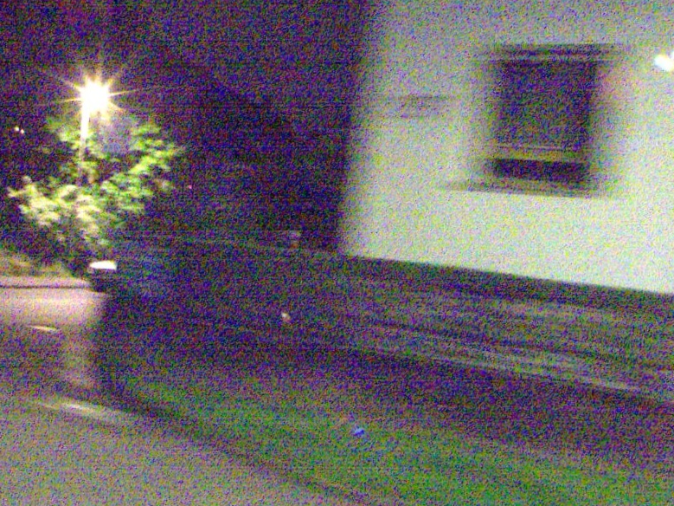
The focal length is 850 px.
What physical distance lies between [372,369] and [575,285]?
7.61 ft

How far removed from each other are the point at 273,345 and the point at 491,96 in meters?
3.59

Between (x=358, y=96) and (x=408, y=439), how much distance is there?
13.5 metres

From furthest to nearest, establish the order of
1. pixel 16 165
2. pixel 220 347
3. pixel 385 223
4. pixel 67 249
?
1. pixel 16 165
2. pixel 67 249
3. pixel 385 223
4. pixel 220 347

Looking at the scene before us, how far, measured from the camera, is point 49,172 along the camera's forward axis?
3235 centimetres

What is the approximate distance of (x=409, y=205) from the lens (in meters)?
9.41

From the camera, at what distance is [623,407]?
716 centimetres

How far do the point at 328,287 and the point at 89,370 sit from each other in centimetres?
342

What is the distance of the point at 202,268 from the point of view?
892cm

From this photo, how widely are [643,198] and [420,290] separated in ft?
8.00

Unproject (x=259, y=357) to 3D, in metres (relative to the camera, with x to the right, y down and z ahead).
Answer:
(-0.75, 0.98, 8.28)

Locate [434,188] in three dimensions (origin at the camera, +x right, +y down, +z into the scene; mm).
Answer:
(1005, -656, 9342)

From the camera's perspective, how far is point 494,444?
7.44m

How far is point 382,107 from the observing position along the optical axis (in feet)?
31.4

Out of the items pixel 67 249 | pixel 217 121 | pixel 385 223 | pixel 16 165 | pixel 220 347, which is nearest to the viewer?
pixel 220 347

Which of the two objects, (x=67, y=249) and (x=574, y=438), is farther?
(x=67, y=249)

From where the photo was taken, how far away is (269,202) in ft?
45.9

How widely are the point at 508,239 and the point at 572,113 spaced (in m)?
1.49

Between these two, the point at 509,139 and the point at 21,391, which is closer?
the point at 21,391

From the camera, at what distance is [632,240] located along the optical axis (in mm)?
8712

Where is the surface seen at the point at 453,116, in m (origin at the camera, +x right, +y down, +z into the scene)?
(1.20, -1.39, 9.32)

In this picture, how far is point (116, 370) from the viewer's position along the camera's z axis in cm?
963

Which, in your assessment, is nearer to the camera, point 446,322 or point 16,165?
point 446,322
